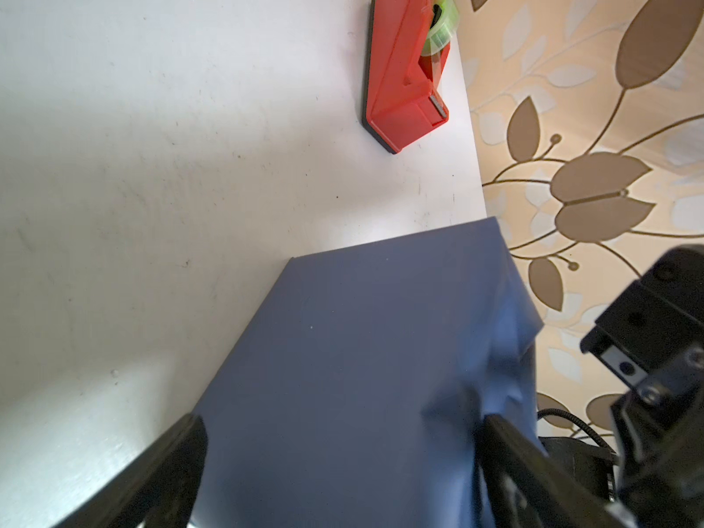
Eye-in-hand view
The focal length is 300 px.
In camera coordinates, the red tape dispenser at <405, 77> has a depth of 26.8 cm.
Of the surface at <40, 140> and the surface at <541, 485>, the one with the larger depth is the surface at <40, 140>.
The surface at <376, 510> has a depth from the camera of 7.4 cm.
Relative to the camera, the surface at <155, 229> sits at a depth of 14.1 cm.
